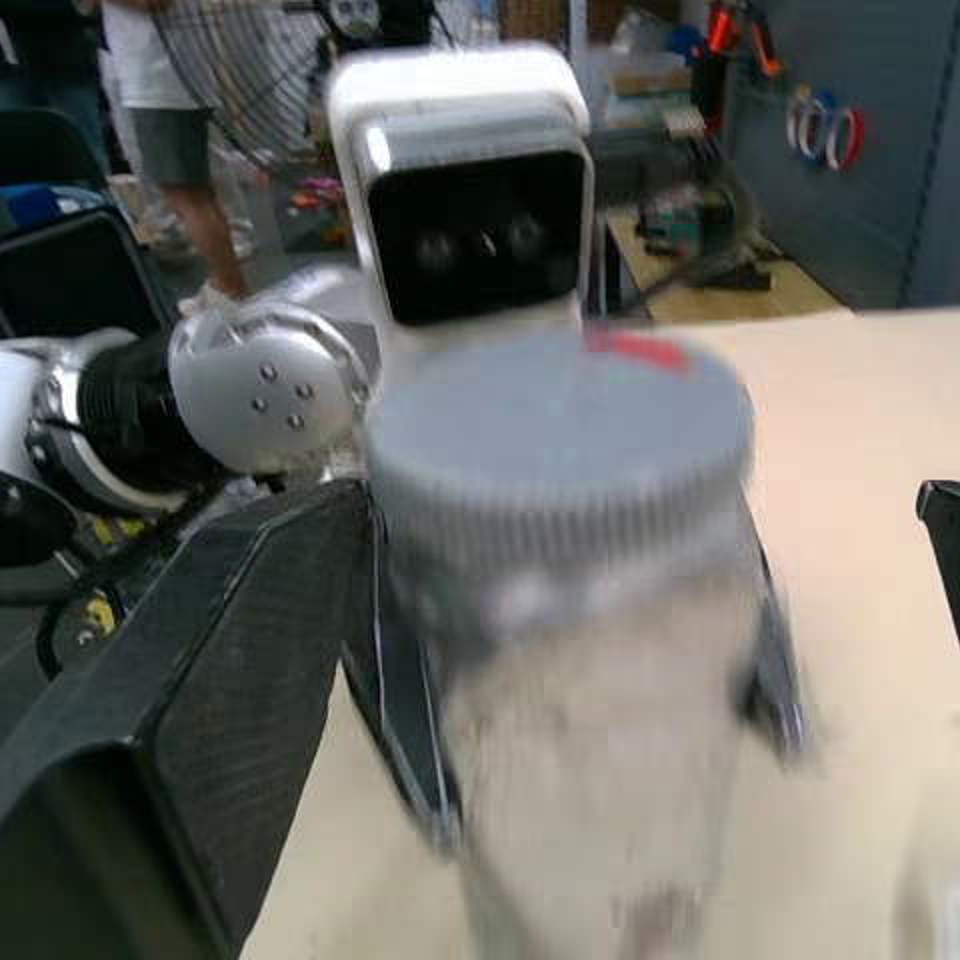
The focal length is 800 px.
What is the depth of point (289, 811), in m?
0.074
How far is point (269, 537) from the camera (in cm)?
7.2
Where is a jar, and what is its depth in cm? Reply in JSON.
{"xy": [557, 471], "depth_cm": 8.1}
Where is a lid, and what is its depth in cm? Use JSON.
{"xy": [473, 481], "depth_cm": 8.1}
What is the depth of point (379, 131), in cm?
14.0
